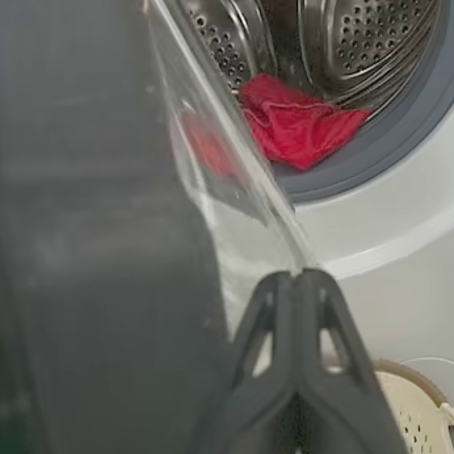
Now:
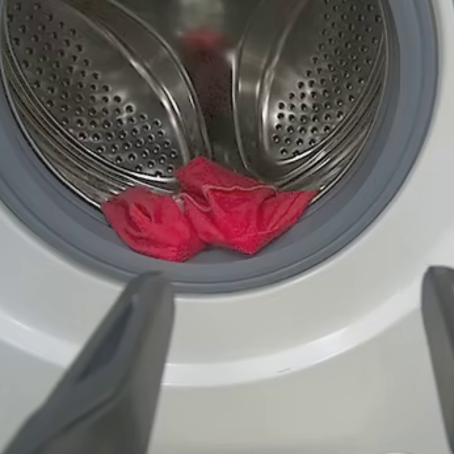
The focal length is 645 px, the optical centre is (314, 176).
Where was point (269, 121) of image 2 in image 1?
[334, 35]
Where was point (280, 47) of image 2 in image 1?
out of view
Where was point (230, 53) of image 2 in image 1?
out of view
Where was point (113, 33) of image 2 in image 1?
out of view
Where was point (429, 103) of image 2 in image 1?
out of view
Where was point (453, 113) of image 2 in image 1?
out of view
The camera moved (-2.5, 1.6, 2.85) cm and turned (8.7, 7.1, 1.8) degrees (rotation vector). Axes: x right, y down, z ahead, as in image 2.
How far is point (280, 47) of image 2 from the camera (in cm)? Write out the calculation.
In image 1: out of view, so can't triangulate
Estimated depth ≈ 78.0 cm
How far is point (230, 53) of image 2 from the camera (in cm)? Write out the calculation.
In image 1: out of view, so can't triangulate
Estimated depth ≈ 78.0 cm
